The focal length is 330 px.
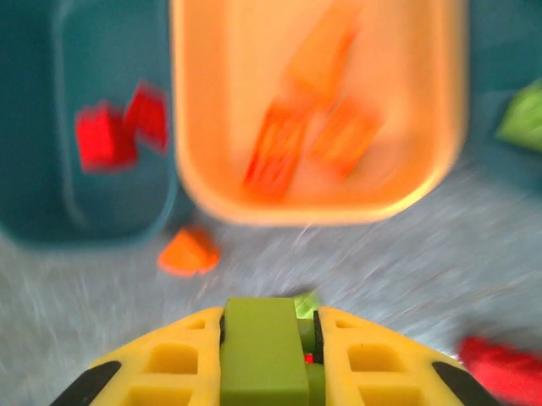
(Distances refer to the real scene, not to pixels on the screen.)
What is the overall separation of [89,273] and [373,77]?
30.0 cm

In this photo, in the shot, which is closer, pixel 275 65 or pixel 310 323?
pixel 310 323

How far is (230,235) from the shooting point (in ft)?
0.902

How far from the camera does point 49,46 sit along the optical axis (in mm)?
303

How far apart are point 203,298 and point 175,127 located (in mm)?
147

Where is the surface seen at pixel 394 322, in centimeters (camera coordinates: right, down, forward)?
(9.0, 9.2, 24.6)

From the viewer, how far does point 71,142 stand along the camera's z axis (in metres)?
0.306

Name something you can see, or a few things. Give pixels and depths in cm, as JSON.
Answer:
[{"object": "yellow-green brick", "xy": [262, 359], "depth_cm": 6.5}]

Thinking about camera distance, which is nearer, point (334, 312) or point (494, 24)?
point (334, 312)

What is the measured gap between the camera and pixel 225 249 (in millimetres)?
276

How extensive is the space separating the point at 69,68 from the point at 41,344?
0.879 ft

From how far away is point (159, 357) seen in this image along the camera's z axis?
0.211ft

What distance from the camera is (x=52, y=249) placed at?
23.6cm

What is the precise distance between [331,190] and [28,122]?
26.4 centimetres

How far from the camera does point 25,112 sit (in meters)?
0.280

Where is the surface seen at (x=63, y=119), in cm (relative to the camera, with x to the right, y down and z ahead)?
(-19.7, -7.5, 30.6)

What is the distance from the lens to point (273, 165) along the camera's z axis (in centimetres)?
25.2

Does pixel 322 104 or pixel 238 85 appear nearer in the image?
pixel 322 104
